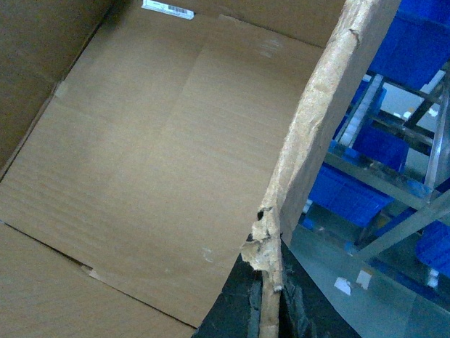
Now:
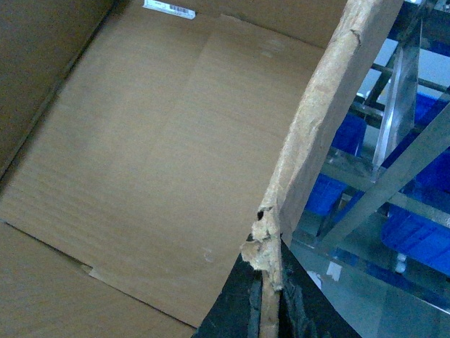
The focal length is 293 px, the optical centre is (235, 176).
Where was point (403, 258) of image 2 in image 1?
[435, 273]
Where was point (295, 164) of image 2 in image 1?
moved
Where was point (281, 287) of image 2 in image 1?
on the gripper
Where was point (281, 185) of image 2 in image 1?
moved
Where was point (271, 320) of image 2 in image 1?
on the gripper
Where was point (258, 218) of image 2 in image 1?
on the gripper
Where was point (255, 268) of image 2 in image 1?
on the gripper
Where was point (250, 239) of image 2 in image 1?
on the gripper
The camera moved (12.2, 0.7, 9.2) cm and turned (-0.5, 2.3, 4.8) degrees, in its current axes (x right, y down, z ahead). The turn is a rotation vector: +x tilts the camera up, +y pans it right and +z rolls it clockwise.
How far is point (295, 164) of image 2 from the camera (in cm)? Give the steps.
In image 1: it moved, so can't triangulate
Depth ≈ 8.7 cm
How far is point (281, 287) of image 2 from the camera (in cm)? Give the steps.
In image 1: it moves with the camera, so can't triangulate
Depth ≈ 7.3 cm
